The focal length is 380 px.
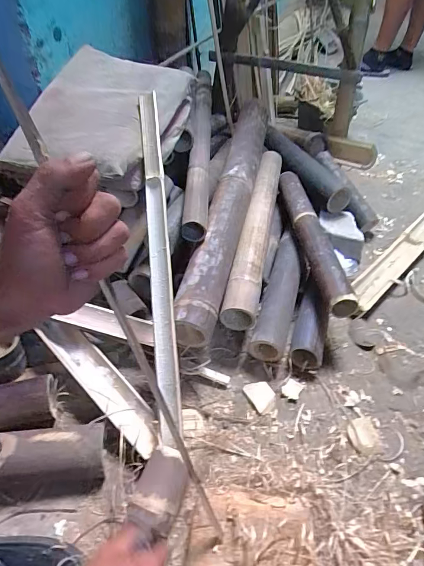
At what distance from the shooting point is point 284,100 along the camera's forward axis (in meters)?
1.463

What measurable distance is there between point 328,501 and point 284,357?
243 millimetres

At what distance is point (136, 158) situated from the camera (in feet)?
2.323

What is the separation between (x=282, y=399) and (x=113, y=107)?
0.644 meters

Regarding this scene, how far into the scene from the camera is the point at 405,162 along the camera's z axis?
1.283 meters

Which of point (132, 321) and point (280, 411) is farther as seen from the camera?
point (132, 321)

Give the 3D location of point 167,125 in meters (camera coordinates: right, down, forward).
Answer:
(-0.089, -0.318, 0.765)

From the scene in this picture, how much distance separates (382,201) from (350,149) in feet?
0.705

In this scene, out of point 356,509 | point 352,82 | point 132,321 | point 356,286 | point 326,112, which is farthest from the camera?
point 326,112

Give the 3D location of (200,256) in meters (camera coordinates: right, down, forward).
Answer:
(-0.022, -0.052, 0.725)

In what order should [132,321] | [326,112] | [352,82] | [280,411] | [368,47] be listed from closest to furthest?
1. [280,411]
2. [132,321]
3. [352,82]
4. [326,112]
5. [368,47]

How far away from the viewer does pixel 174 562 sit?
1.669 feet

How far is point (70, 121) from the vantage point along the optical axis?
31.68 inches

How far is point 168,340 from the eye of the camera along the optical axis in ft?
2.085

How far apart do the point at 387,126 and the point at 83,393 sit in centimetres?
144.8

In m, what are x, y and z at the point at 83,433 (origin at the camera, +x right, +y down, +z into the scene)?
(-0.191, 0.224, 0.564)

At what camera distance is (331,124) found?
123.2 centimetres

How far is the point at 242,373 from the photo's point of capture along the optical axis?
71.3 centimetres

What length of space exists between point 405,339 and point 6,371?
0.763 metres

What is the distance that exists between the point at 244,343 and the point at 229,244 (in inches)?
7.76

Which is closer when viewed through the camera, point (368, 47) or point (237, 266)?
point (237, 266)

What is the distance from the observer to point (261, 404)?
66.5 cm

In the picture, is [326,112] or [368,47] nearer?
[326,112]
